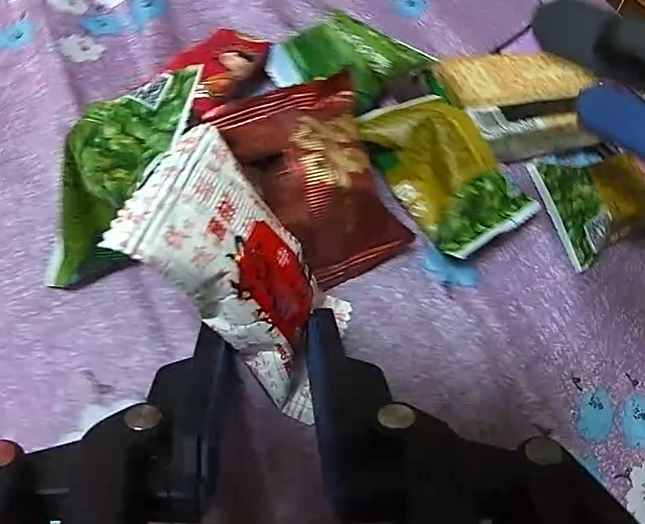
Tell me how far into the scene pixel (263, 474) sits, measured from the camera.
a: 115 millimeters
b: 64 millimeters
a: 115 millimeters
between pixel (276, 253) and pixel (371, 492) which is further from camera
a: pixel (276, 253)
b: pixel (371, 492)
a: pixel (276, 253)
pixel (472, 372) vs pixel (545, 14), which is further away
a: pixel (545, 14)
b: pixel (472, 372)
b: pixel (472, 372)
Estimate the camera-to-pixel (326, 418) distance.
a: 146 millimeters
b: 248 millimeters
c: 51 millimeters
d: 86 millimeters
d: 86 millimeters
